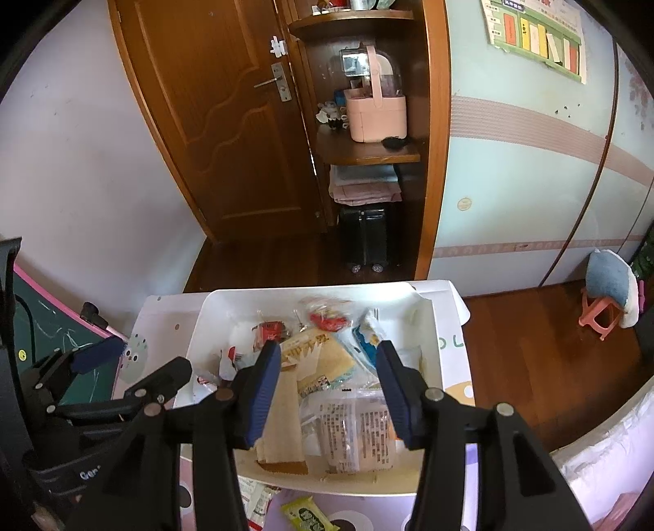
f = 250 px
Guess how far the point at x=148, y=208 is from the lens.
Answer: Around 104.3 cm
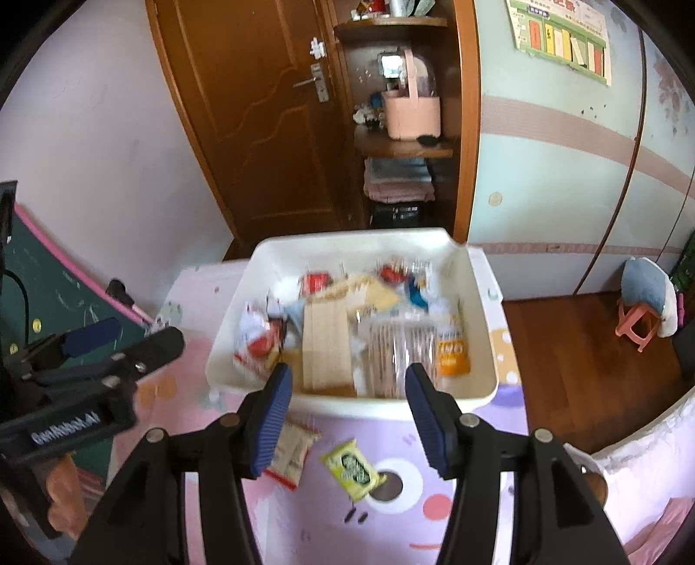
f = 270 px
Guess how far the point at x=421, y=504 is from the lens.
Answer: Around 22.3 cm
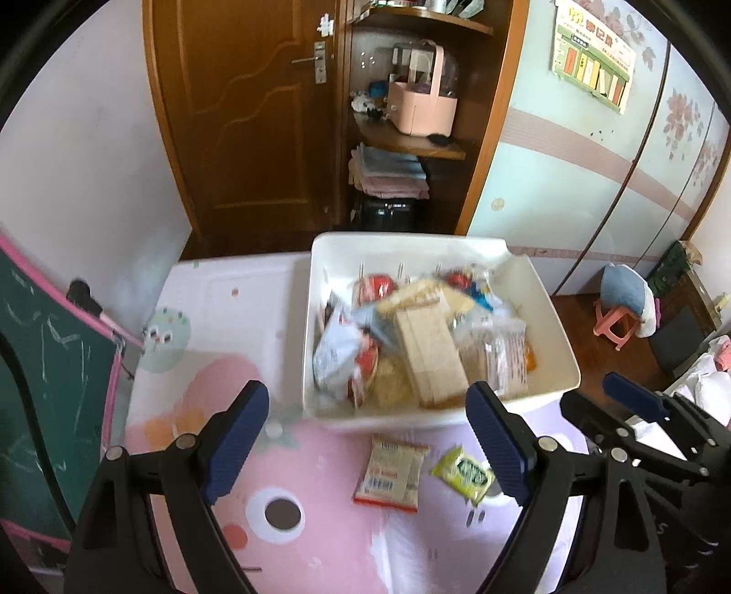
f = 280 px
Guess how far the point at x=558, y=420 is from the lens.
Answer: Around 31.2 cm
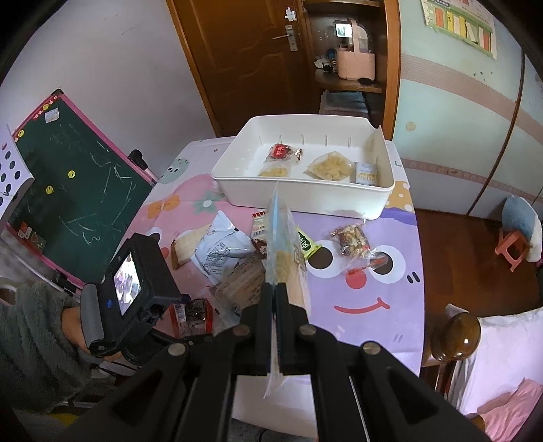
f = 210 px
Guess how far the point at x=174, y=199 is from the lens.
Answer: Around 48.5 cm
